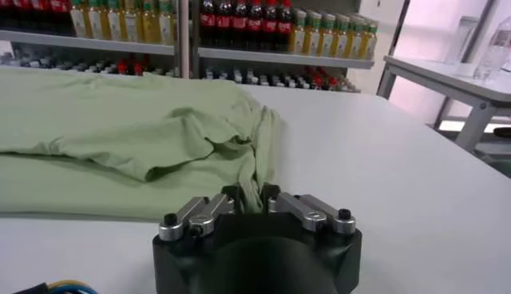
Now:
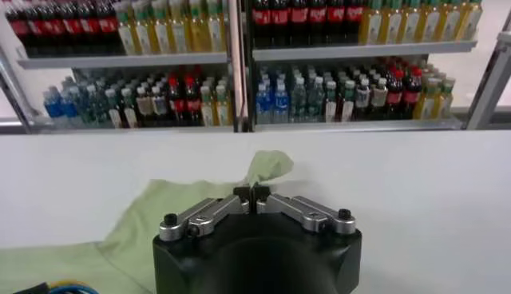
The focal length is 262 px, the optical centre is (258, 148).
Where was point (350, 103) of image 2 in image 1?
hidden
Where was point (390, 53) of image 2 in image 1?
[313, 64]
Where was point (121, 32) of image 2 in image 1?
[73, 14]
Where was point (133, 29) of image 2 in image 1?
[86, 13]
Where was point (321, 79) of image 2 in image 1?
[256, 79]
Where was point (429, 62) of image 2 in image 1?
[347, 77]
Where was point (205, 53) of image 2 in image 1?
[155, 45]
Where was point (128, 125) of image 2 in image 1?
hidden
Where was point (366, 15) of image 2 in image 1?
[293, 30]
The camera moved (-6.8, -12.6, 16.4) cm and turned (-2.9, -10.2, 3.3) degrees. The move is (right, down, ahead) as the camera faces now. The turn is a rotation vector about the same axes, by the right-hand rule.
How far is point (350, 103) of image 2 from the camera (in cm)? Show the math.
Same point in image 1: hidden, so can't triangulate
Estimated depth ≈ 113.9 cm
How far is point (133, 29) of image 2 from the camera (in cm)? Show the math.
Same point in image 1: (86, 13)
Lens distortion: small
Corrected for the turn = (86, 13) rotated by (2.9, 10.2, -3.3) degrees = (136, 18)
Shift in y = 18 − 29 = -11 px
Pixels from centre = 18 − 148 = -130 px
Depth = (focal length × move down − pixels from centre × move ahead) / shift = (262 × (-12.6) − (-130) × 16.4) / (-11) = (-3301.2 − (-2132)) / (-11) = -1169.2 / (-11) = 106.3 cm
